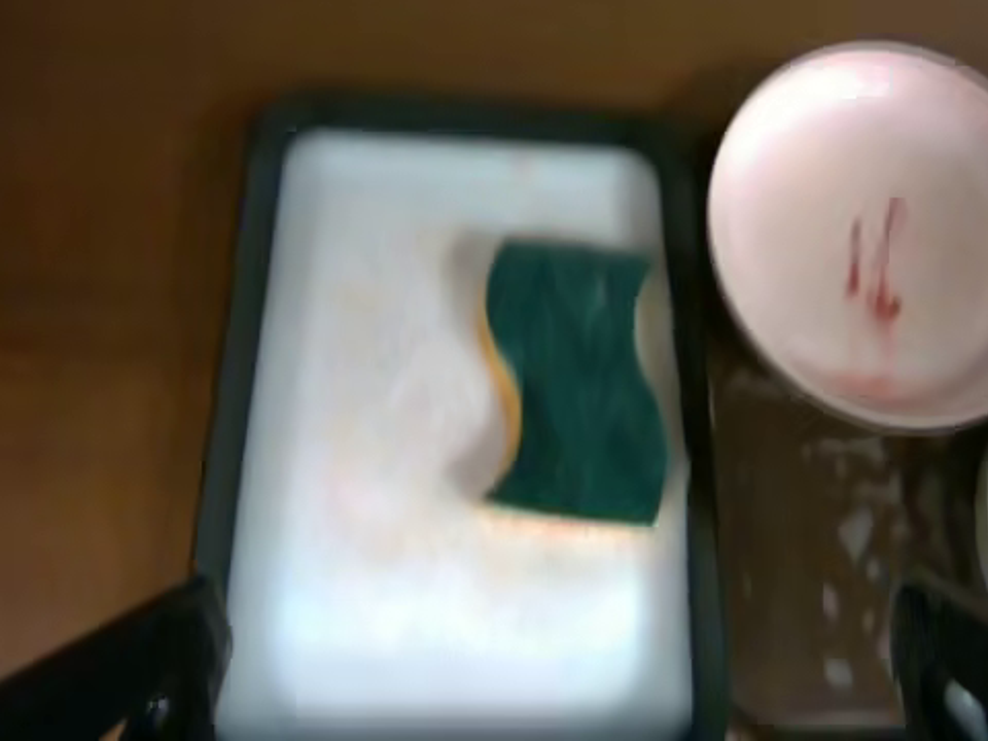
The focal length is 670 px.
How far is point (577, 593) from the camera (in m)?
0.267
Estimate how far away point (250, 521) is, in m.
0.257
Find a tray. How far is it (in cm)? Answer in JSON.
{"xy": [369, 120], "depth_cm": 31.1}
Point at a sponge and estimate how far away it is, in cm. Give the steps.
Location: (589, 449)
Endpoints: (567, 245), (580, 516)
Size in pixels = √((580 − 567)² + (516 − 245)²) = 271 px
True size ≈ 11.2 cm
Distance = focal length × true size ÷ size in pixels = 670 × 11.2 ÷ 271 = 27.7 cm
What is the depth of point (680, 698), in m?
0.261
